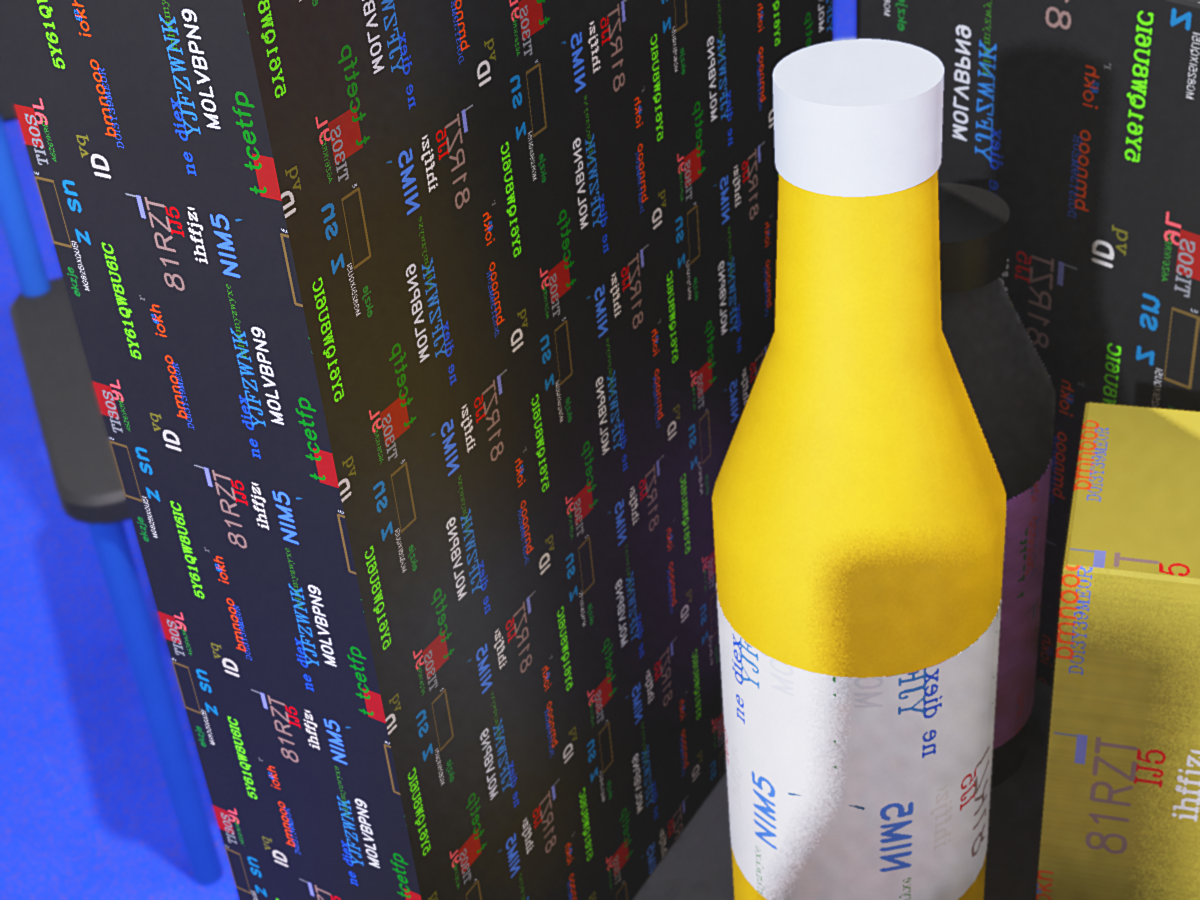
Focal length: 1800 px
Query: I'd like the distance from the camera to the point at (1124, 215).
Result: ~425 millimeters
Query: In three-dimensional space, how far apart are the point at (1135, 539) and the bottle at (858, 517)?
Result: ~63 millimeters
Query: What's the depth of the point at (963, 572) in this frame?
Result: ~351 millimeters
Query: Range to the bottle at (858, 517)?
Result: ~343 millimeters
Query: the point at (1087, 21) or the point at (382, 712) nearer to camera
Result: The point at (382, 712)
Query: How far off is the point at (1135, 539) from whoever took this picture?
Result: ~363 millimeters
